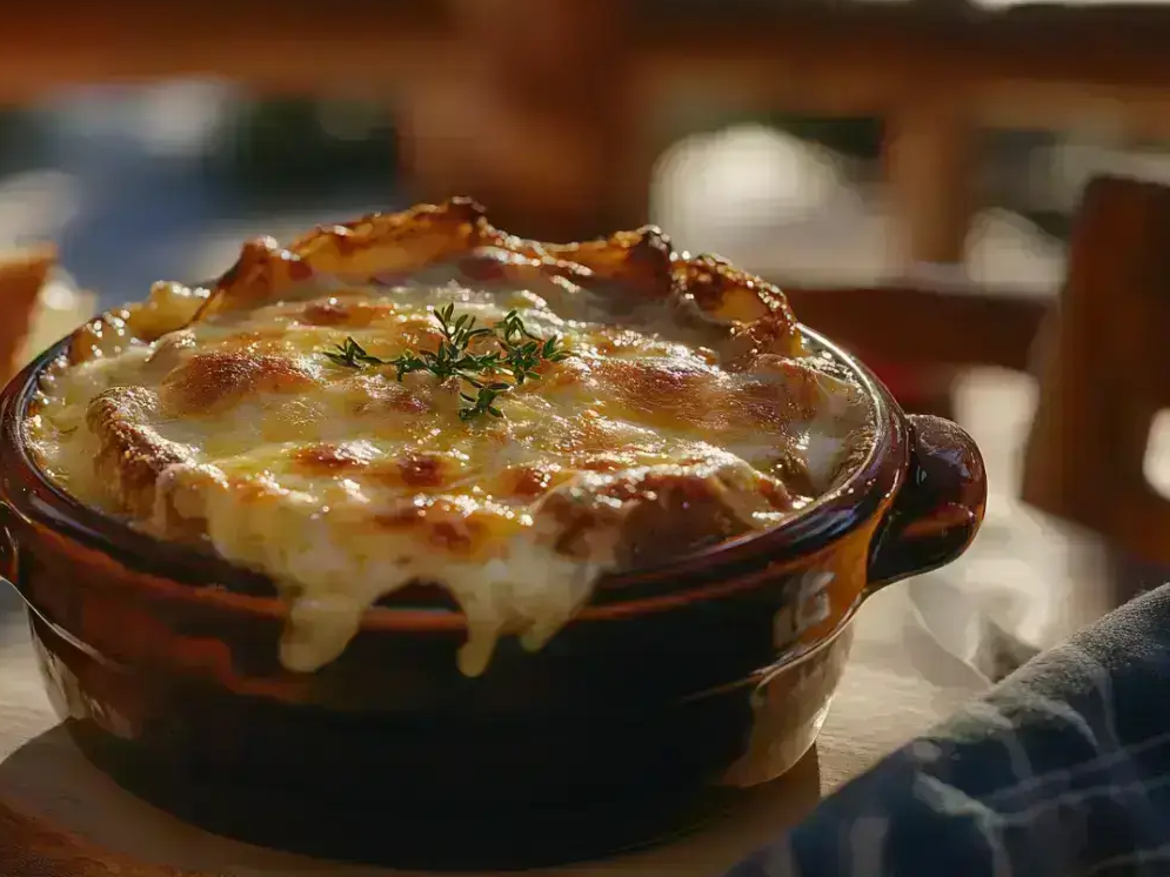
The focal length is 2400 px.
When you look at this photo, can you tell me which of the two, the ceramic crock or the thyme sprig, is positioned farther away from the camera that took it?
The thyme sprig.
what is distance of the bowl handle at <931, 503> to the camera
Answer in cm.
The depth is 36.3 cm.
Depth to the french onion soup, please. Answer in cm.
36.5 cm from the camera.
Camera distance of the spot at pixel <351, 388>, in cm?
Depth: 37.4 cm.
